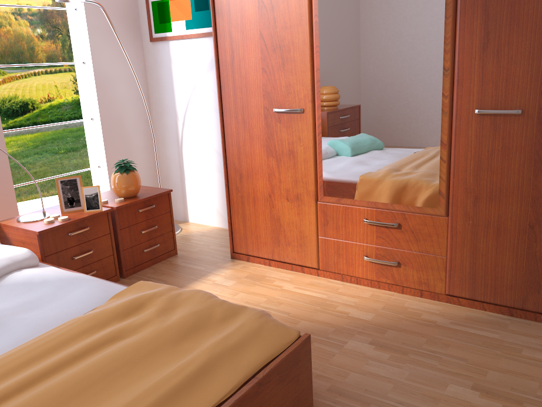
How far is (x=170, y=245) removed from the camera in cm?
327

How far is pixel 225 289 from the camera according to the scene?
2.76 meters

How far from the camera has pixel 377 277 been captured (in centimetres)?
266

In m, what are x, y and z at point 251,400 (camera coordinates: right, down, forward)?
(-0.05, 0.54, 1.43)

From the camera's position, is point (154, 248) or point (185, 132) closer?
point (154, 248)

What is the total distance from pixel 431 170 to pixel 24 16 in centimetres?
419

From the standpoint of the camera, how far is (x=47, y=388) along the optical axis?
1393mm

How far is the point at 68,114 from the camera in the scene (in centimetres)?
520

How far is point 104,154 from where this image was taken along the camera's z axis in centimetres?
364

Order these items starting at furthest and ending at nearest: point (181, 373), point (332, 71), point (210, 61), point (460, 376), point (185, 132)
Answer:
1. point (185, 132)
2. point (210, 61)
3. point (332, 71)
4. point (460, 376)
5. point (181, 373)

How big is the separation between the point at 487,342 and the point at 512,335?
127 millimetres

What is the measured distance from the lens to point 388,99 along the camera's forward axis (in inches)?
93.8

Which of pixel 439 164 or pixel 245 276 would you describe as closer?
pixel 439 164

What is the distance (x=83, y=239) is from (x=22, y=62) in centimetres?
294

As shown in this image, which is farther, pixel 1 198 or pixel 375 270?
pixel 1 198

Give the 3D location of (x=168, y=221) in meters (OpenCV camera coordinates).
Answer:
(-0.64, 0.11, 3.23)

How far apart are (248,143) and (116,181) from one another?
80cm

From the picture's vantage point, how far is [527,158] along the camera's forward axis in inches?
83.4

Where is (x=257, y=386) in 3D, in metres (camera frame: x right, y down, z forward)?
(-0.04, 0.51, 1.45)

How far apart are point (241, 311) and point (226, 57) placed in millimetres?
1577

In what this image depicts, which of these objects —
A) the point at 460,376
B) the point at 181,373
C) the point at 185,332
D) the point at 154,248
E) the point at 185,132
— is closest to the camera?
the point at 181,373

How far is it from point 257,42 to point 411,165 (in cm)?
102

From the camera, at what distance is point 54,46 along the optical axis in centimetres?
502
